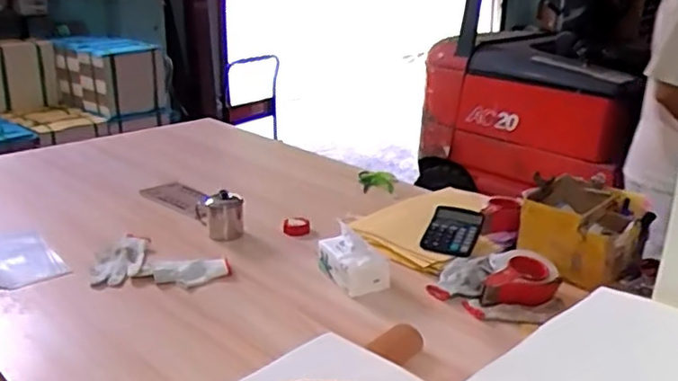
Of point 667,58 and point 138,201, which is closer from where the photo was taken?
point 667,58

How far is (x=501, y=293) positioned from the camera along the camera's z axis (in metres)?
1.232

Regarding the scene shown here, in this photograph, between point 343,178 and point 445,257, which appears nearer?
point 445,257

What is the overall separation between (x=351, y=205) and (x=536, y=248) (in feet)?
2.197

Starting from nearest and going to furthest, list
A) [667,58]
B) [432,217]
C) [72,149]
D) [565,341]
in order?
[565,341]
[432,217]
[667,58]
[72,149]

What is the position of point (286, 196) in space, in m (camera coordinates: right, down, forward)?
(-0.168, 0.019, 2.033)

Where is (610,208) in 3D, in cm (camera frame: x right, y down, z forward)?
(59.6, 3.9, 139.9)

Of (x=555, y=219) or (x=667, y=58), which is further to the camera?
(x=667, y=58)

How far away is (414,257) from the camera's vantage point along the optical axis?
1.397 metres

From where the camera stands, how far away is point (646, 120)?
202.0 centimetres

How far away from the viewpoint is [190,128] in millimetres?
2303

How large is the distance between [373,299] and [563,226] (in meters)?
0.419

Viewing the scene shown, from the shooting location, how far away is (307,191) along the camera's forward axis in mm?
1997

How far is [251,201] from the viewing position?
2086 millimetres

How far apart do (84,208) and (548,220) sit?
4.633 ft

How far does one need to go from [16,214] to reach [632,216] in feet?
5.633

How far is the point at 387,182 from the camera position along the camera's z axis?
1860mm

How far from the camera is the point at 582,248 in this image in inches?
51.03

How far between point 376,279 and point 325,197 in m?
0.695

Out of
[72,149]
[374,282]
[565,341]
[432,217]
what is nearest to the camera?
[565,341]

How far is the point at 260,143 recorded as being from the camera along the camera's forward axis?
2.227 meters

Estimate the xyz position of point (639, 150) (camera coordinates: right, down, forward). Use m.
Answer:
(0.995, -0.132, 2.104)

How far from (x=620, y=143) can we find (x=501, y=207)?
1.326 meters
